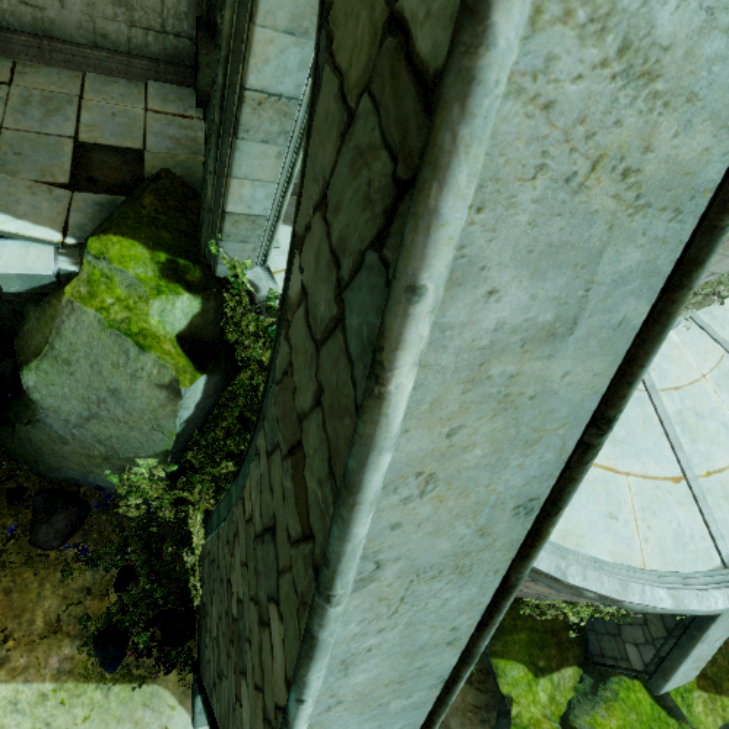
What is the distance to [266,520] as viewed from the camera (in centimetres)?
233

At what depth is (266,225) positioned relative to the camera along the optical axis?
5257 mm

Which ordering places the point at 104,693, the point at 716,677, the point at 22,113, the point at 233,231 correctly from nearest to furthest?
the point at 233,231, the point at 22,113, the point at 104,693, the point at 716,677

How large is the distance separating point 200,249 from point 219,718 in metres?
4.78

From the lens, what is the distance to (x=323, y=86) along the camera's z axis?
1371 millimetres

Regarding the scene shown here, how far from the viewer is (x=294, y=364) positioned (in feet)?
5.83

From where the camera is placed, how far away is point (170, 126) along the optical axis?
6.50m

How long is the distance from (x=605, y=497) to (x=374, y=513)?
660cm

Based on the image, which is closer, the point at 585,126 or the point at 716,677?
the point at 585,126

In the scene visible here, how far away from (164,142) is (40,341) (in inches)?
123

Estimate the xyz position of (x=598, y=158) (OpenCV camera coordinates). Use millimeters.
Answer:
(446, -395, 859)

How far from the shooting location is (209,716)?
4.89m

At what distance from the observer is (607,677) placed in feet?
28.6

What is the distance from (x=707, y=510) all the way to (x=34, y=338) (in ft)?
31.8

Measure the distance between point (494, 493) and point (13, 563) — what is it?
805cm

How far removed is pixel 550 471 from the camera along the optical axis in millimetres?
1455

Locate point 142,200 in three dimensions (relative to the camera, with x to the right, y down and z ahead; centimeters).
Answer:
(-268, -199, 549)

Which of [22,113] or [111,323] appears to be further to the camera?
[22,113]

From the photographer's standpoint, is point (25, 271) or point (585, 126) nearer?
point (585, 126)

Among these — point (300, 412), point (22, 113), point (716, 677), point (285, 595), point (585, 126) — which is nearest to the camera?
point (585, 126)

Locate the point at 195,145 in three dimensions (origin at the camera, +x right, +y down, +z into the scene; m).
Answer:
(-2.46, -3.19, 6.53)

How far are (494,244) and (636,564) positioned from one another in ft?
23.5

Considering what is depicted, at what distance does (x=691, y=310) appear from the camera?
26.9 ft
